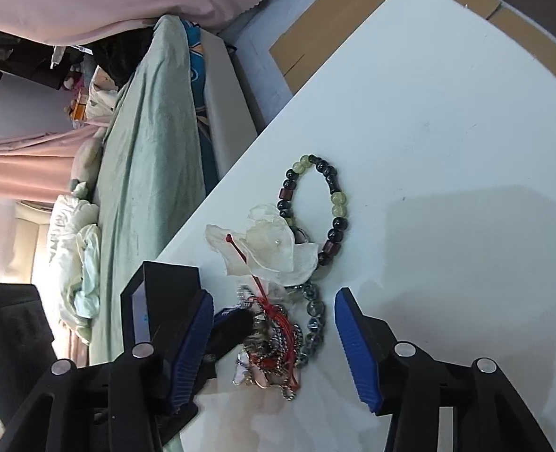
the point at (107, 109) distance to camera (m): 1.527
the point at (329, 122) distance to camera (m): 0.186
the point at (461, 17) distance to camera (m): 0.110
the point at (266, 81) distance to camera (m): 1.084
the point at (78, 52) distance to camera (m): 1.724
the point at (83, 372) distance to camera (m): 0.068
